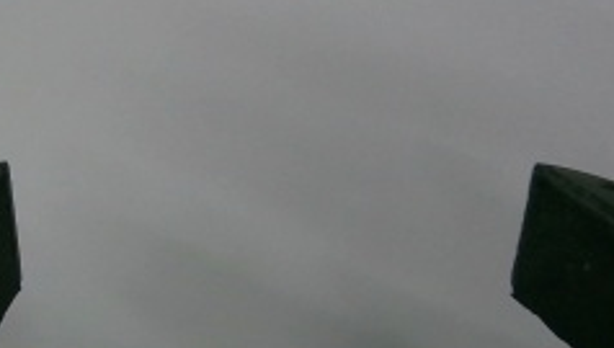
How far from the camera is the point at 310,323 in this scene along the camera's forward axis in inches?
5.09

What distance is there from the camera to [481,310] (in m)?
0.138

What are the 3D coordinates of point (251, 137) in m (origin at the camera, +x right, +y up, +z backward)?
(-0.015, 0.010, -0.148)

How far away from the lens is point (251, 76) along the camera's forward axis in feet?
0.518

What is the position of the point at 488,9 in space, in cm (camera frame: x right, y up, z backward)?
(5.6, 5.2, -18.4)

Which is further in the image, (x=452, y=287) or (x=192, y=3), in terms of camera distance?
(x=192, y=3)

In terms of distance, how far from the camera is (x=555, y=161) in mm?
160

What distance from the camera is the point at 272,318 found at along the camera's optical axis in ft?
0.421

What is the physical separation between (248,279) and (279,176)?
1.07 inches

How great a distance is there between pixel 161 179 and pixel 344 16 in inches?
3.05

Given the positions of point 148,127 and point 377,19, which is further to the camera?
point 377,19

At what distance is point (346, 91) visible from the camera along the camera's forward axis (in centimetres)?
16.0

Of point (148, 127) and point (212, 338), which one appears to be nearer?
point (212, 338)

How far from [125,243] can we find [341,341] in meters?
0.055

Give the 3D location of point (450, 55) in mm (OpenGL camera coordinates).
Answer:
(41, 35, -172)

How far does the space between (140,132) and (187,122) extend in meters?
0.013

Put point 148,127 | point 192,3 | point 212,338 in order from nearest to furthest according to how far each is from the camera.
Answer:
point 212,338 → point 148,127 → point 192,3

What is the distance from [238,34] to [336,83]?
33mm

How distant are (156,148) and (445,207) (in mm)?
74

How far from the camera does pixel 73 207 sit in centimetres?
13.1

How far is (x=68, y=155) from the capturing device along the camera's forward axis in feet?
0.449

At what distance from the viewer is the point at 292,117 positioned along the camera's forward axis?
0.153 meters

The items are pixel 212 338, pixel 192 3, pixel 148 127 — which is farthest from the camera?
pixel 192 3
